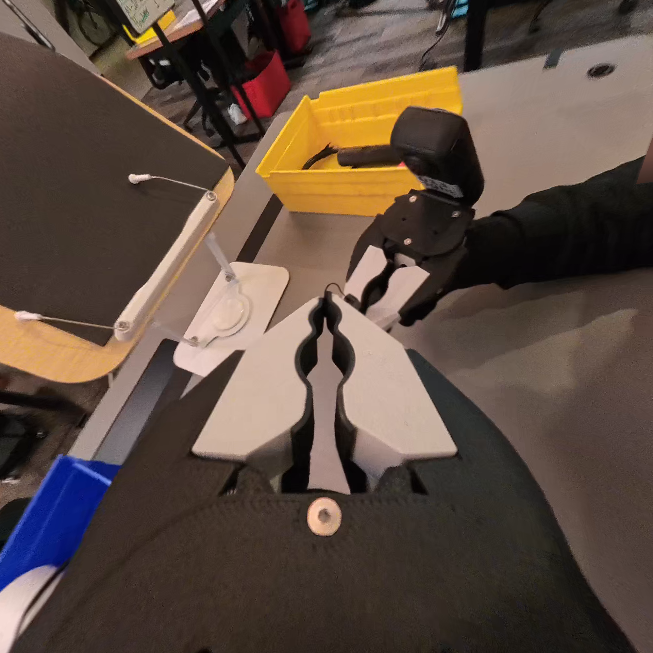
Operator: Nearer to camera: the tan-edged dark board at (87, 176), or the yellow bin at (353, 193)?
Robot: tan-edged dark board
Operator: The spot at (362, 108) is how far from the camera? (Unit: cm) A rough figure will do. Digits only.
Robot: 51
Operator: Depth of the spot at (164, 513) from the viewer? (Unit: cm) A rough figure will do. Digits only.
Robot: 5
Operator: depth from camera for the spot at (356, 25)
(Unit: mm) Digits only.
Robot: 2533
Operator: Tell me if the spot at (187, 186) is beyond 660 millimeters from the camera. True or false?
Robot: false
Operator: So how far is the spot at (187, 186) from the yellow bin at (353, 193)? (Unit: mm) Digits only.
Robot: 241
